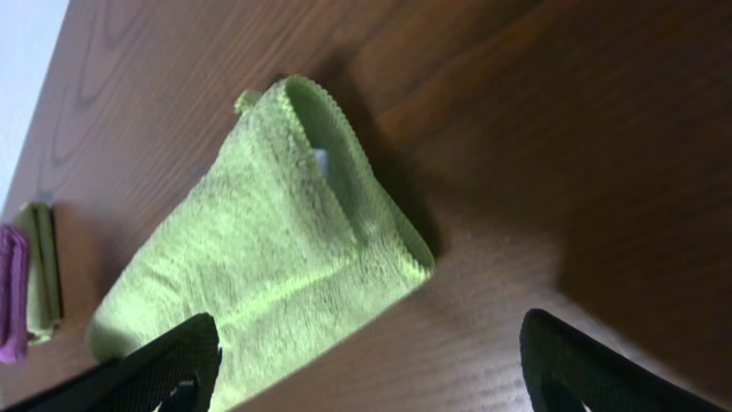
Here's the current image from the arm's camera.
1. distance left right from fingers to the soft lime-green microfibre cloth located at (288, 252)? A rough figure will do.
3cm left
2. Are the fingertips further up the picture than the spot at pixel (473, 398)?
yes
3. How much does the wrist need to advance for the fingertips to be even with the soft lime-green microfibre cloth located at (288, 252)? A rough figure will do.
5cm
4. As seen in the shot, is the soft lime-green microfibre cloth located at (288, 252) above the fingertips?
yes
